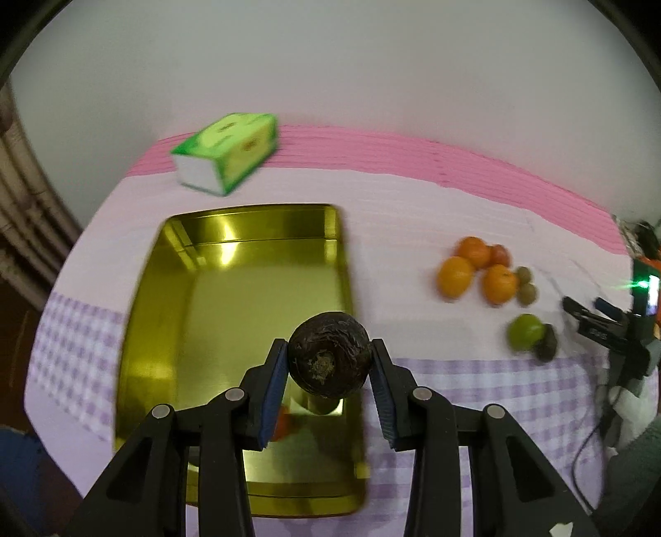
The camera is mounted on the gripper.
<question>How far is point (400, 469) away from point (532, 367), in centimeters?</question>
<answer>15.9 centimeters</answer>
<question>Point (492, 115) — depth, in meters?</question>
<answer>0.323 meters</answer>
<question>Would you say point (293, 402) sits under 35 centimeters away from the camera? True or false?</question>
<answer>true</answer>
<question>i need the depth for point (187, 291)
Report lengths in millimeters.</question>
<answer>213 millimeters</answer>
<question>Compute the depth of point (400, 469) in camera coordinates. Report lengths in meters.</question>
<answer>0.142 meters</answer>
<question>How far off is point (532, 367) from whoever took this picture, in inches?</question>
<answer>7.0 inches</answer>
